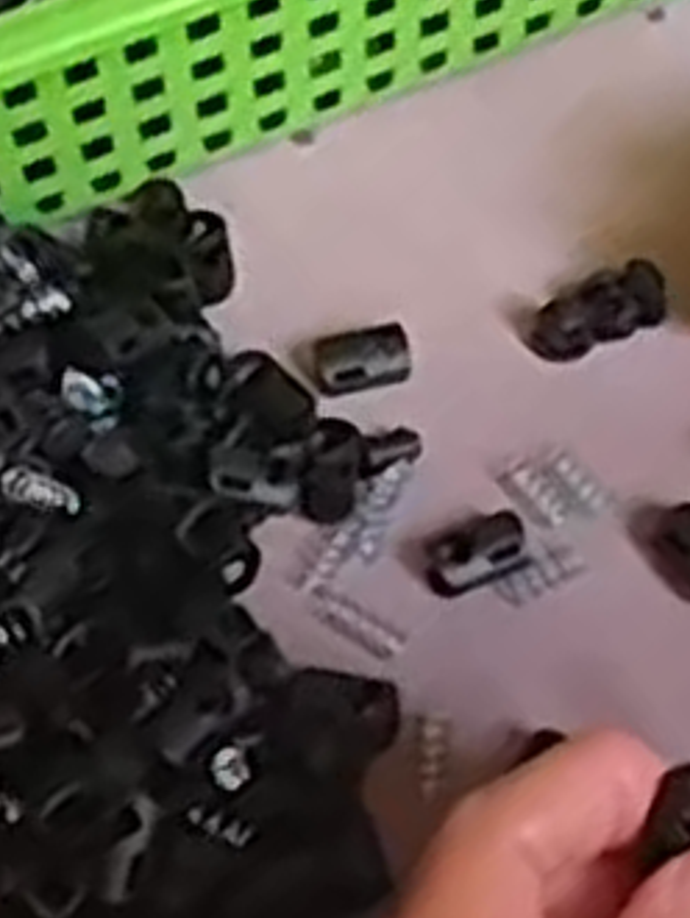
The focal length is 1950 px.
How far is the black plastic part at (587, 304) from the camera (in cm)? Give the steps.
Opposite edges: (523, 343), (666, 282)
True size: about 3.2 cm
Size in pixels = sqrt((666 - 523)^2 + (343 - 282)^2) = 155 px
Depth = focal length * true size / size in pixels = 1950 * 3.2 / 155 = 40.3 cm
